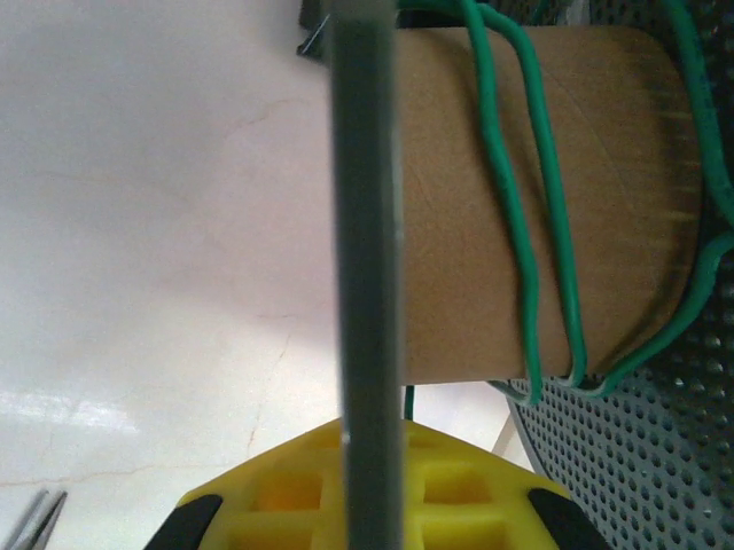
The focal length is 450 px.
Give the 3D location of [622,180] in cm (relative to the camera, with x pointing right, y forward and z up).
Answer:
(4.4, 7.7, 1.6)

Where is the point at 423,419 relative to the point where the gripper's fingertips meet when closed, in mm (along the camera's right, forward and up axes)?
(66, 449, -141)

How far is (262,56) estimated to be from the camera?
300mm

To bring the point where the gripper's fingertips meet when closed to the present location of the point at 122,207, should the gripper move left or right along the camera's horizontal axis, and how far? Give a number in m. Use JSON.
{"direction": "left", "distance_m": 0.151}

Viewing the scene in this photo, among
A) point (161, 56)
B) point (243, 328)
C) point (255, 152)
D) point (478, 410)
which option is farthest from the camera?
point (478, 410)

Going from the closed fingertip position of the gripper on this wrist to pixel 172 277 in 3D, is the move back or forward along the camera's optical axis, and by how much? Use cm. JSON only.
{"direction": "forward", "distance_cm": 21.0}

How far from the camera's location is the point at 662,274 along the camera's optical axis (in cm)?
7.9

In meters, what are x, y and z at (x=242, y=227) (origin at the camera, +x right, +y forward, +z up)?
(-0.090, 0.325, 0.034)

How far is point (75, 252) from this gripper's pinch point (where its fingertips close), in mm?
247

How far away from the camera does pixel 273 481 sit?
70 mm

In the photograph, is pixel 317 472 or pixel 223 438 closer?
pixel 317 472

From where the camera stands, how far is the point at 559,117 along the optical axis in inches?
3.00

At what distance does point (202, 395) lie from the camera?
34.2cm

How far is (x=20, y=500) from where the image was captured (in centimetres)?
28.0

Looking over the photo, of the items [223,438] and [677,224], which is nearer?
[677,224]

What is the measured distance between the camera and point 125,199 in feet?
0.893

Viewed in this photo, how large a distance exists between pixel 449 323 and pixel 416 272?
0.011 m

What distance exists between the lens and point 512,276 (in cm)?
7.8

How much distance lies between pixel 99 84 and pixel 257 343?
0.206m

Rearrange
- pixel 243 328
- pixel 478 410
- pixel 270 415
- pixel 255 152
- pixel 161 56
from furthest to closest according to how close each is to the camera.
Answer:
pixel 478 410 → pixel 270 415 → pixel 243 328 → pixel 255 152 → pixel 161 56

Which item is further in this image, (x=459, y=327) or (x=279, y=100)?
(x=279, y=100)

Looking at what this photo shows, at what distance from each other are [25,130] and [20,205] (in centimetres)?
4.0

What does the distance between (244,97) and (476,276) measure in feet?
0.894

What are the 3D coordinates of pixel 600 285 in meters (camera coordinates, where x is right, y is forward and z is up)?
(0.041, 0.079, -0.002)

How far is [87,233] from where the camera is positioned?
0.865ft

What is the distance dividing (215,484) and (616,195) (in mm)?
81

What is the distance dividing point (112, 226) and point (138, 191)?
26 millimetres
